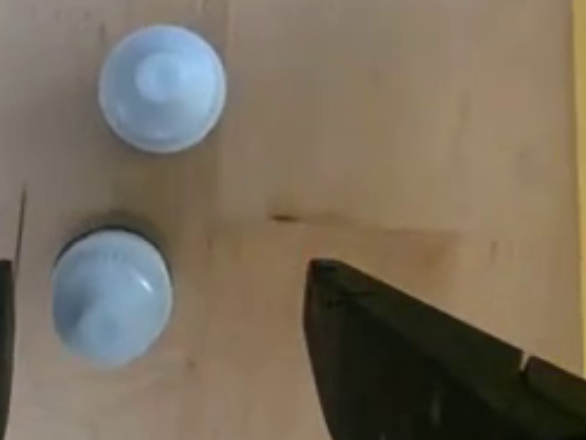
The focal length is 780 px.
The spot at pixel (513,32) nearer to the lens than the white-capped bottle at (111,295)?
No.
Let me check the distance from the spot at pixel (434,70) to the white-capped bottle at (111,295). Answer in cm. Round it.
8
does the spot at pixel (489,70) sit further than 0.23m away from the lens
No.
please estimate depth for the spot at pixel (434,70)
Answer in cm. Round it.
15
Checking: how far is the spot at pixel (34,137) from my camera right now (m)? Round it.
0.13
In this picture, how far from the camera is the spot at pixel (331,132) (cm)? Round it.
14
